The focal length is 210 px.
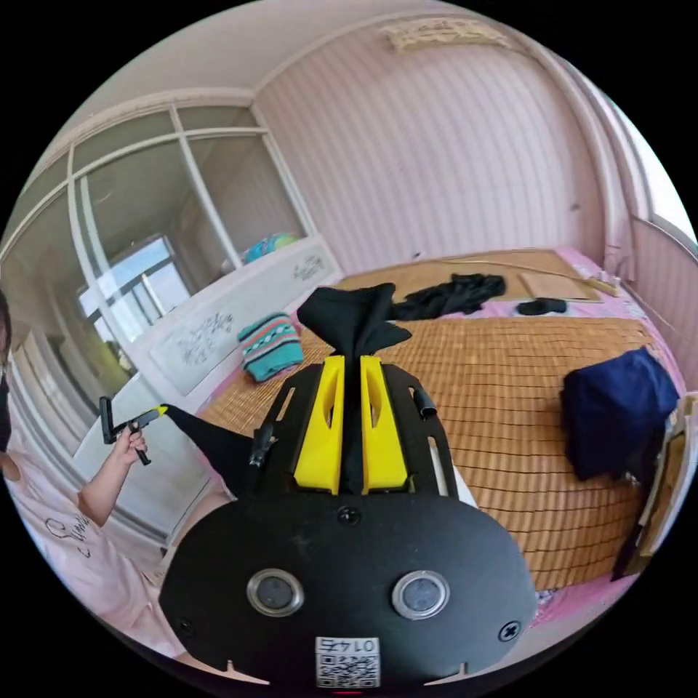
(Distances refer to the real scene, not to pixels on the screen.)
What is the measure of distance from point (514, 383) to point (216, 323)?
48.05 inches

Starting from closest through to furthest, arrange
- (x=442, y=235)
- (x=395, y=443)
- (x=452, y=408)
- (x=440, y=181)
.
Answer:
(x=395, y=443)
(x=452, y=408)
(x=440, y=181)
(x=442, y=235)

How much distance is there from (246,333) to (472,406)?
84.3 centimetres

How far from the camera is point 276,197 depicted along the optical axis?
1.366 m

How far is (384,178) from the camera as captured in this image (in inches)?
42.13

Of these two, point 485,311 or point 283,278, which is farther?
point 283,278

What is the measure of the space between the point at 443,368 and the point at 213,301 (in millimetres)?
1085

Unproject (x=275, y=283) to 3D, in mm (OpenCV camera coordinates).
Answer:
(-482, -465, 1194)

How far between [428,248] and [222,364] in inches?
58.93

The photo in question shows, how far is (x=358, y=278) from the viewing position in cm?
147.3

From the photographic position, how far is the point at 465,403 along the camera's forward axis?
405 millimetres

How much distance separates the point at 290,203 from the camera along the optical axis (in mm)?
1375

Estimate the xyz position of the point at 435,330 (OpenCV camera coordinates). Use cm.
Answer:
(27.9, -8.9, 65.0)

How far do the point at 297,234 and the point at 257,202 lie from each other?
1.756 ft

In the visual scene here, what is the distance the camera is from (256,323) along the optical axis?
804 mm

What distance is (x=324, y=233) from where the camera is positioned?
151.3cm

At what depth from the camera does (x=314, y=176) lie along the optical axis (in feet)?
3.997

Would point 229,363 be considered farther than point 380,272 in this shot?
No

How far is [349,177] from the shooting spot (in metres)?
1.150

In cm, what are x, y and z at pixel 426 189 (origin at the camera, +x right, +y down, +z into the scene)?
(48.5, -108.5, 101.5)

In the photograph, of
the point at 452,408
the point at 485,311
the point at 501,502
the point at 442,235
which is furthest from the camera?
the point at 442,235

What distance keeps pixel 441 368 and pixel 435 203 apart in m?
1.204

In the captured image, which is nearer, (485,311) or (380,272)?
(485,311)
